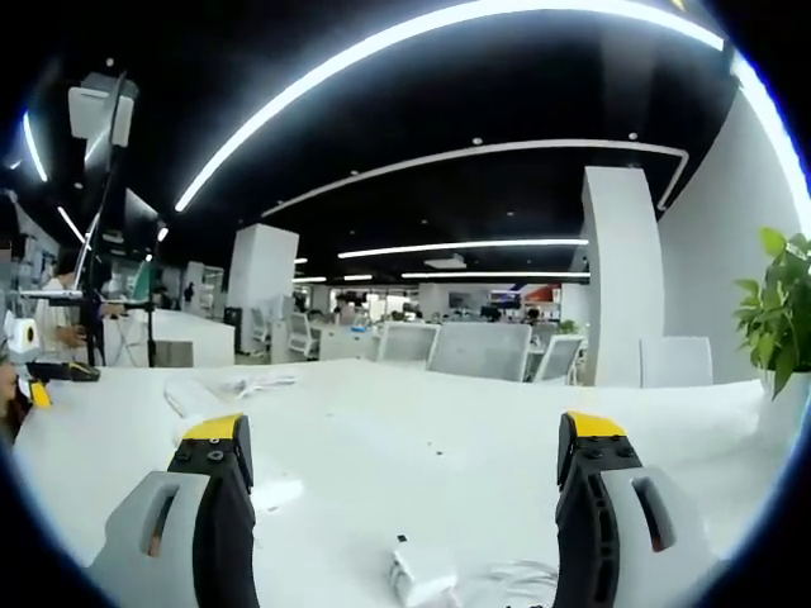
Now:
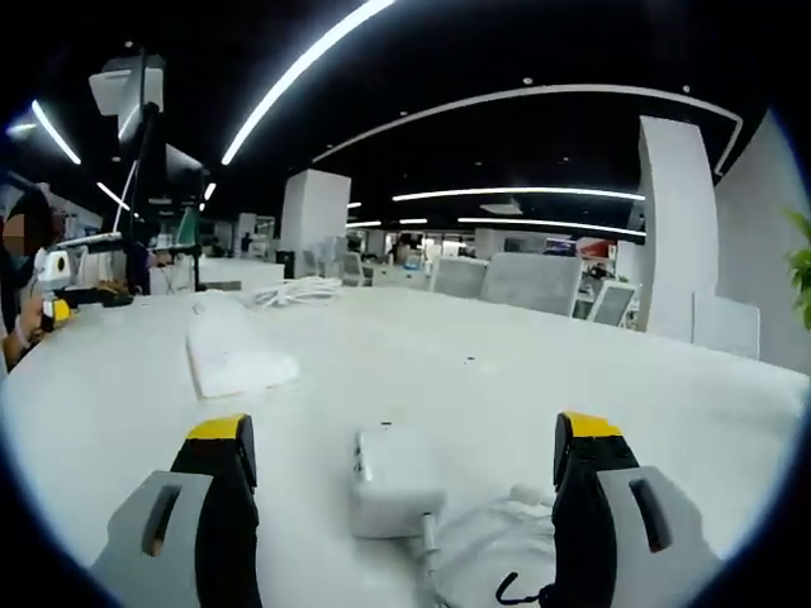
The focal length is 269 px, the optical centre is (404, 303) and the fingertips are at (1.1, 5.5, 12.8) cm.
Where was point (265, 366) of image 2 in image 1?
[267, 486]
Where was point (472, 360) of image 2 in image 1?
[442, 454]
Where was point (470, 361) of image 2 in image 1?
[441, 456]
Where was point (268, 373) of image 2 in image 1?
[271, 493]
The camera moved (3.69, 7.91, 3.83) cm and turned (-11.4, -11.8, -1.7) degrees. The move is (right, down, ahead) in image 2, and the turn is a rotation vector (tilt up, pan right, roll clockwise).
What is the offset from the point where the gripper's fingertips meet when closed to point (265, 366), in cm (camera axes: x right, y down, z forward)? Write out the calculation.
In image 1: (267, 486)
Lens distortion: too large to triangulate
Estimated depth ≈ 20.0 cm
Right of the camera ≈ -11.7 cm
Down from the camera ≈ 5.4 cm
From the fingertips = (right, down, depth) - fingertips = (-11.7, 5.4, 20.0) - (1.1, 5.5, 12.8) = (-12.8, -0.1, 7.2) cm
Would the fingertips close on that exact spot? no
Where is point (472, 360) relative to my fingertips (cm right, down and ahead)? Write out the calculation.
In image 1: (442, 454)
Lens distortion: too large to triangulate
Estimated depth ≈ 33.1 cm
Right of the camera ≈ 8.7 cm
Down from the camera ≈ 7.3 cm
From the fingertips = (right, down, depth) - fingertips = (8.7, 7.3, 33.1) - (1.1, 5.5, 12.8) = (7.6, 1.8, 20.3) cm
Would the fingertips close on that exact spot? no
